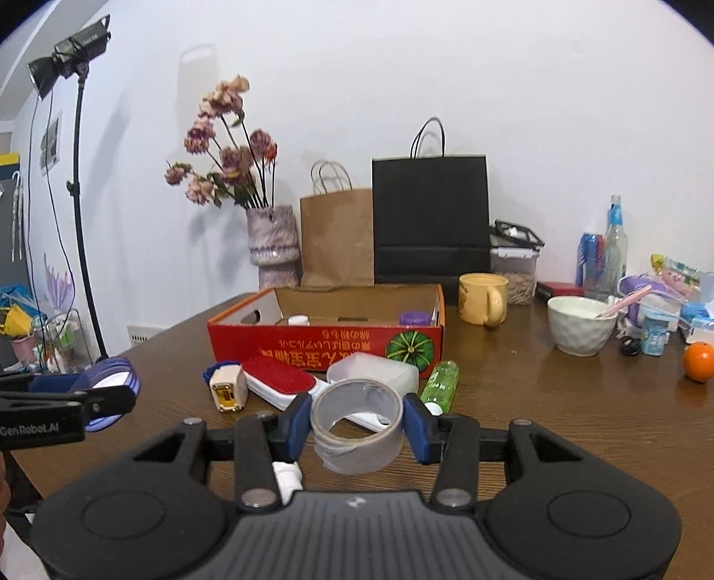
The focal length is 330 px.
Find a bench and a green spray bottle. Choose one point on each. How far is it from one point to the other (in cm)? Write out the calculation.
Bench: at (558, 411), depth ≈ 30.8 cm
Green spray bottle: at (440, 384), depth ≈ 33.5 cm
Difference across the image ≈ 13.9 cm
Depth difference = 33.5 - 30.8 = 2.7 cm
Distance = √(difference across the image² + depth difference²) = √(13.9² + 2.7²) = 14.2 cm
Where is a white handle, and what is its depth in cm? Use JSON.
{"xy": [286, 382], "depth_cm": 36.2}
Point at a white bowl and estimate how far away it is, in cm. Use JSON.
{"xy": [580, 326], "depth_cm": 39.0}
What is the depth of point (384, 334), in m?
0.40
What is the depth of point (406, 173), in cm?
65.6
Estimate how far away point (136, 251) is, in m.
1.11
